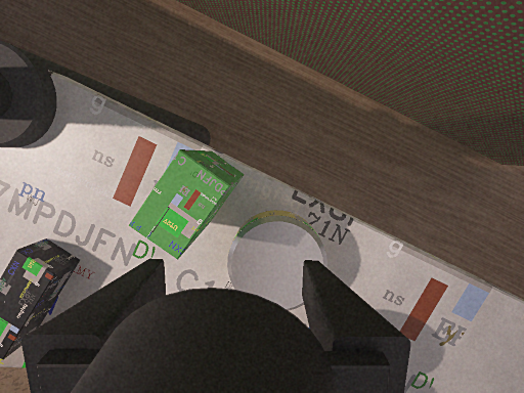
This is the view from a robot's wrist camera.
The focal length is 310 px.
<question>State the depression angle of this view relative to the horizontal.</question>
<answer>about 82°</answer>
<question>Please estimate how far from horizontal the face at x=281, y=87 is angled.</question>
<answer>about 0°</answer>
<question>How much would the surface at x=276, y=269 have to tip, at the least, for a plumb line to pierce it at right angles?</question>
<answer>about 0°</answer>
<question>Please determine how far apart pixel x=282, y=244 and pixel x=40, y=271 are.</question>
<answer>about 0.207 m</answer>
